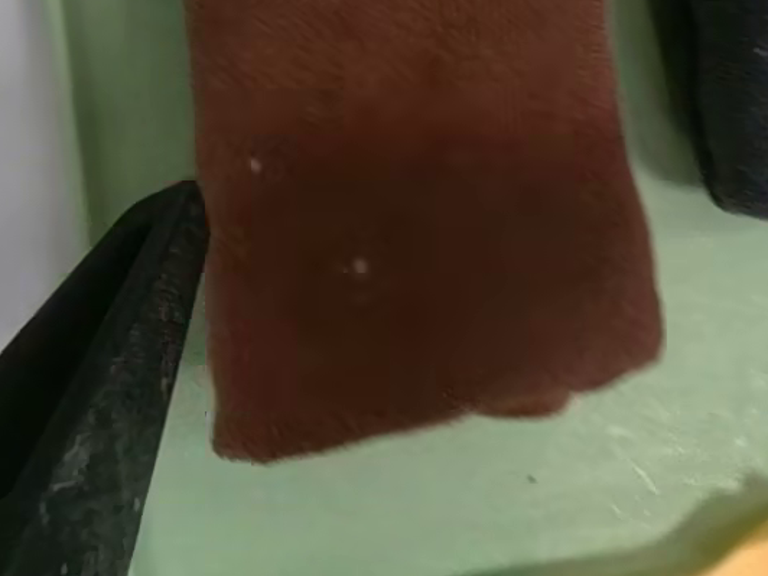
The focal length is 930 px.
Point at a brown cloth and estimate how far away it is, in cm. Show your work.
Position in the image: (433, 264)
Edge pixels: (195, 91), (608, 58)
Size in pixels = sqrt((608 - 195)^2 + (91 - 58)^2) = 414 px
Real size: about 6.8 cm
Depth = focal length * real size / size in pixels = 930 * 6.8 / 414 = 15.3 cm
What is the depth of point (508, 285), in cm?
15.0
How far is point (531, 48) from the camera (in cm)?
14.7
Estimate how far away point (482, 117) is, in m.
0.145
